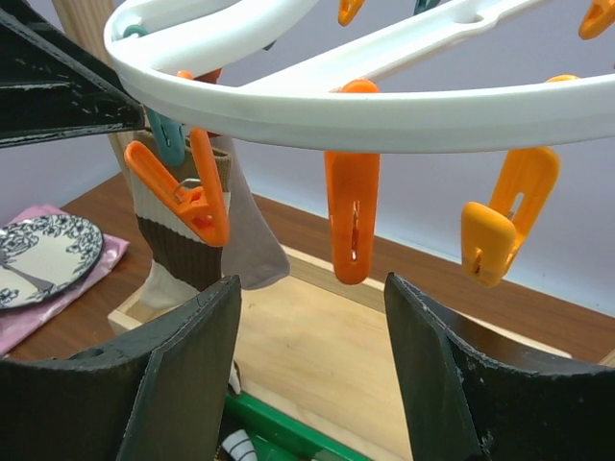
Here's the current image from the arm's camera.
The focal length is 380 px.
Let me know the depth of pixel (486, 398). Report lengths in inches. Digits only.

2.4

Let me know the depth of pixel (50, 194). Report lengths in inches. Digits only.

29.5

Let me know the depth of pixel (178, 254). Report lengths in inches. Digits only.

11.5

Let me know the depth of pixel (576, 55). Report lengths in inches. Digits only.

18.4

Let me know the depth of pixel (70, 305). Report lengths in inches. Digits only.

22.5

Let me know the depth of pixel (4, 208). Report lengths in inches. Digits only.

26.9

